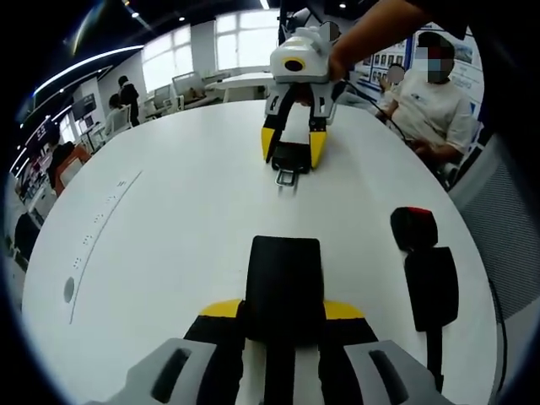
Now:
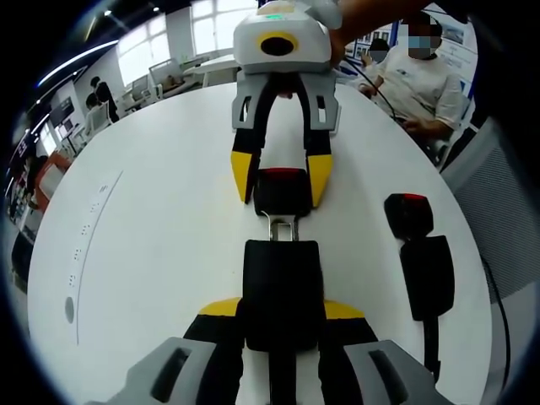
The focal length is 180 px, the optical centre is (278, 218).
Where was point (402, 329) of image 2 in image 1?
[405, 339]
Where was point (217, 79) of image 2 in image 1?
[237, 96]
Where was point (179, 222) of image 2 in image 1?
[192, 219]
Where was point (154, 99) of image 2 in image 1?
[175, 109]
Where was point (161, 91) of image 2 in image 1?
[183, 102]
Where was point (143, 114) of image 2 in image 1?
[165, 121]
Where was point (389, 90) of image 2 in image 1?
[403, 115]
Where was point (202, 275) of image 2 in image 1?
[209, 269]
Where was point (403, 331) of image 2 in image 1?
[405, 340]
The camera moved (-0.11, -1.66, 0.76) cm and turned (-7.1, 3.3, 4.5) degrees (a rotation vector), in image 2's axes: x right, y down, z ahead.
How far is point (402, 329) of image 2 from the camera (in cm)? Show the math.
Match in image 1: (405, 339)
Lens distortion: too large to triangulate
Depth by eye ≈ 10.6 cm
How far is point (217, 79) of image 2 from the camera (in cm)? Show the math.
Match in image 1: (237, 96)
Lens distortion: too large to triangulate
Depth by eye ≈ 165.7 cm
